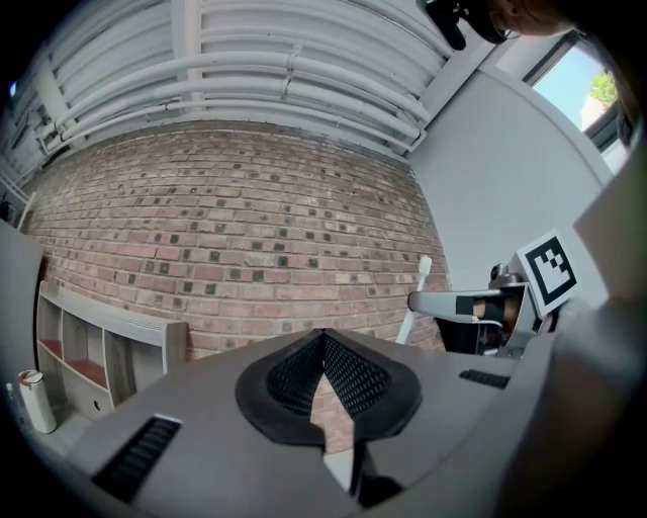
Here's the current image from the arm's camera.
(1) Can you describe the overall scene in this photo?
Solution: A fisheye view shows an indoor space with a red brick wall, a white ceiling with exposed pipes, and a grey surface in the foreground. A wooden shelving unit stands on the left, while a device and a black-and-white square marker are on the right. Part of a person's head and a window are visible at the upper right.
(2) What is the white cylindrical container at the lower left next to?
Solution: A shelving unit with compartments
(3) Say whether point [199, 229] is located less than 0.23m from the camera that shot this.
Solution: nope
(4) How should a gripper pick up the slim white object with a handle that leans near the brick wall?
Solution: Grasp it gently around the middle of its handle and lift it slowly so it doesn't slip or tip.
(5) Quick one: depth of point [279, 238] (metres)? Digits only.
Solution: 0.582
